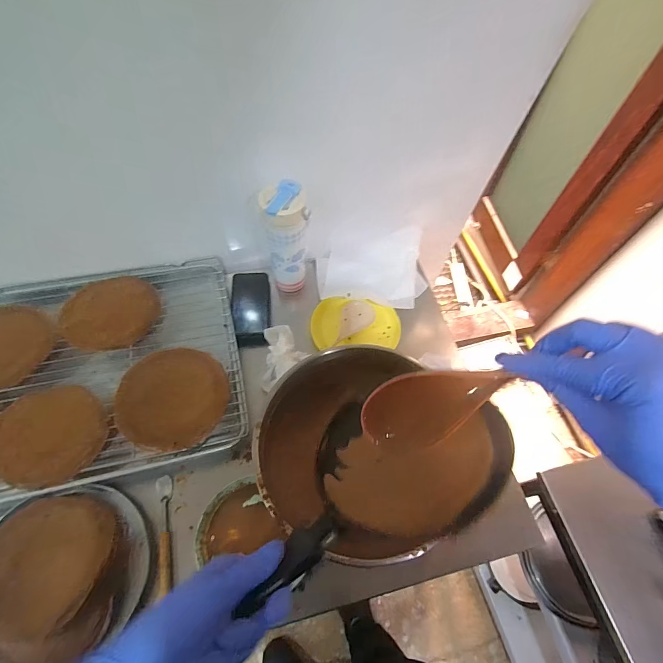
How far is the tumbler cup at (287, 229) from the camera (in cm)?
68.5
